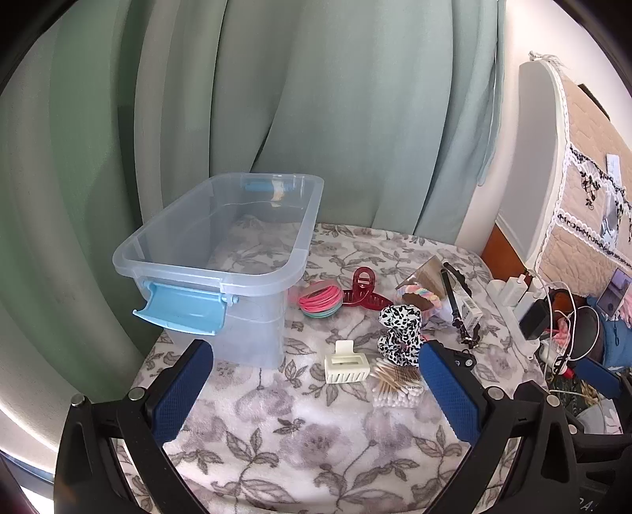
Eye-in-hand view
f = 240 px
In the real scene, the spot at x=377, y=240 and the spot at x=255, y=226 are separated by 280 mm, point to point.
In the real scene, the spot at x=436, y=429 and the spot at x=168, y=416 are separated by 286 mm, point to point.
In the real scene, the spot at x=137, y=106 and the spot at x=233, y=207 are separated by 274 mm, point to point.
The spot at x=194, y=95 sits 292 mm from the camera.
The camera sees the spot at x=377, y=240 at a depth of 558 mm.
